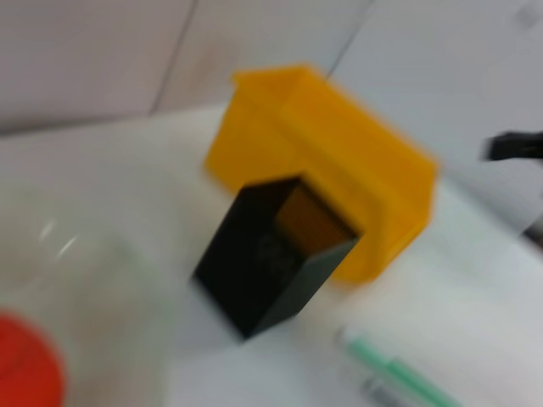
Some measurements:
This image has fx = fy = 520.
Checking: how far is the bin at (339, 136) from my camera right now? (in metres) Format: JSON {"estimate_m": 0.581}
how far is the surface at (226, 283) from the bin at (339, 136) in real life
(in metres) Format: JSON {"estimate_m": 0.256}
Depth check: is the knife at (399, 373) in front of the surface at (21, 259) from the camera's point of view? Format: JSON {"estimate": false}
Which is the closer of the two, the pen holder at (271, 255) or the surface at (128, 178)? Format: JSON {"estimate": "pen holder at (271, 255)"}
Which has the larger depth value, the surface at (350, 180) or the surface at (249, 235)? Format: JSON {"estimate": "surface at (350, 180)"}
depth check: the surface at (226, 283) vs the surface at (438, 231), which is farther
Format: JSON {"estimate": "surface at (438, 231)"}
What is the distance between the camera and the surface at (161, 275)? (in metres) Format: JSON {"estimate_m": 0.402}
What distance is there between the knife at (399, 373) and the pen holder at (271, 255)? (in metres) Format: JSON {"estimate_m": 0.169}
